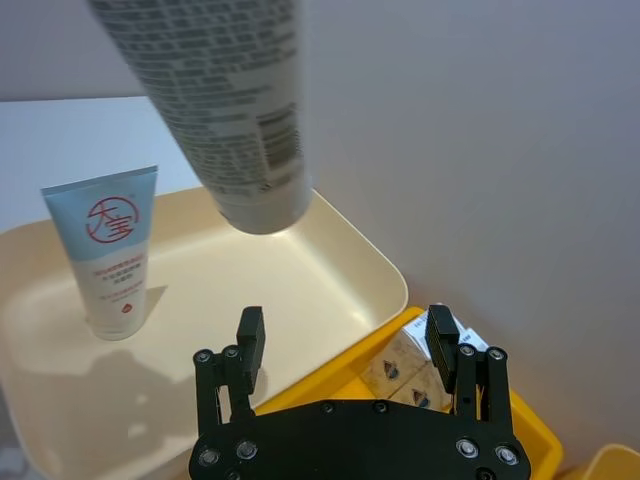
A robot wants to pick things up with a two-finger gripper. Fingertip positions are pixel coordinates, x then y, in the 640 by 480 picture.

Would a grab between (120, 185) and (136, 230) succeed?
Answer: Yes

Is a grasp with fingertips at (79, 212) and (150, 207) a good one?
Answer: No

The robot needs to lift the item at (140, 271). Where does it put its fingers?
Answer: [[37, 227], [168, 206]]

